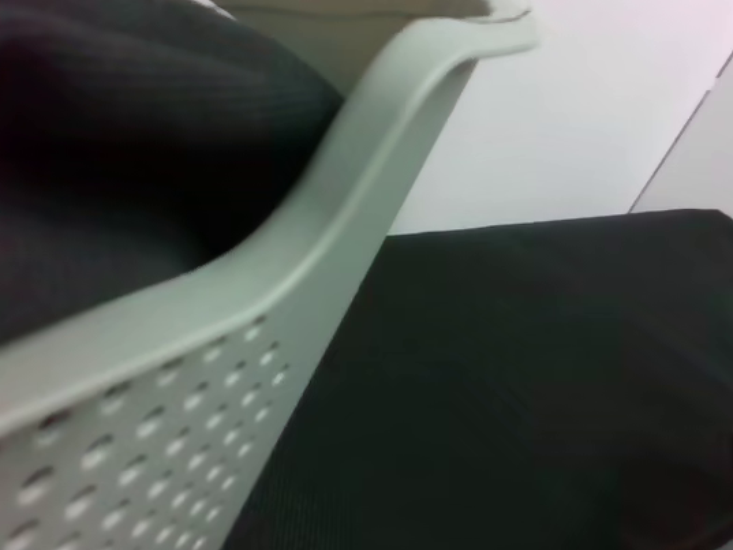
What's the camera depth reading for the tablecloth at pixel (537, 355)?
~50.3 cm
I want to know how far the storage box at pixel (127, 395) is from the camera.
~11.4 cm
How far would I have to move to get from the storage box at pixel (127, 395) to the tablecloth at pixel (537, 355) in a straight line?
~41.2 cm
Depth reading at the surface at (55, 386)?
~8.6 cm
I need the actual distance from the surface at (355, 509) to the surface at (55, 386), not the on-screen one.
~26.1 cm
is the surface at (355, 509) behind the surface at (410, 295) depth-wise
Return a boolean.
false
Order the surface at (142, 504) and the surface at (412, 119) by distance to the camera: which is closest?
the surface at (412, 119)
